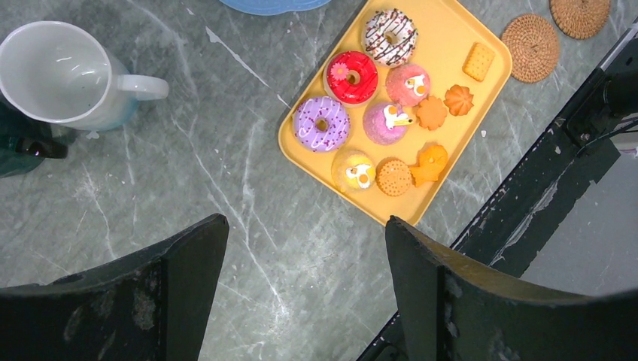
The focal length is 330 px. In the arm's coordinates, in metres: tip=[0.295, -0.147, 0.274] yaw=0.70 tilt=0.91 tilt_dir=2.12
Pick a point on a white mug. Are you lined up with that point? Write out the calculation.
White mug: pixel (67, 84)
Spot straight below the gripper: (272, 197)
Gap right in the picture ~ -0.224 m
Gap up in the picture ~ 0.122 m
Picture right, in the arm's axes = (cos(yaw), sin(yaw)) = (cos(0.70), sin(0.70)) = (0.765, 0.644)
Picture up, in the arm's axes = (-sin(yaw), cos(yaw)) = (-0.644, 0.765)
Move = gap right * picture right + gap up * picture up = -0.224 * (0.765, 0.644) + 0.122 * (-0.644, 0.765) = (-0.250, -0.051) m
Goal = tip + move = (0.295, -0.147) + (-0.250, -0.051) = (0.045, -0.198) m
Length of the move = sqrt((-0.250)**2 + (-0.051)**2) = 0.255 m
Lined up (within 0.02 m)? 0.255 >= 0.02, so no
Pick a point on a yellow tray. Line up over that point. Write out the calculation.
Yellow tray: pixel (451, 29)
Spot straight below the gripper: (272, 197)
Gap right in the picture ~ 0.240 m
Gap up in the picture ~ 0.234 m
Picture right, in the arm's axes = (cos(yaw), sin(yaw)) = (cos(0.70), sin(0.70)) = (0.765, 0.644)
Picture up, in the arm's axes = (-sin(yaw), cos(yaw)) = (-0.644, 0.765)
Move = gap right * picture right + gap up * picture up = 0.240 * (0.765, 0.644) + 0.234 * (-0.644, 0.765) = (0.033, 0.334) m
Goal = tip + move = (0.295, -0.147) + (0.033, 0.334) = (0.328, 0.187) m
Length of the move = sqrt(0.033**2 + 0.334**2) = 0.336 m
Already lined up (within 0.02 m)? 0.336 >= 0.02, so no
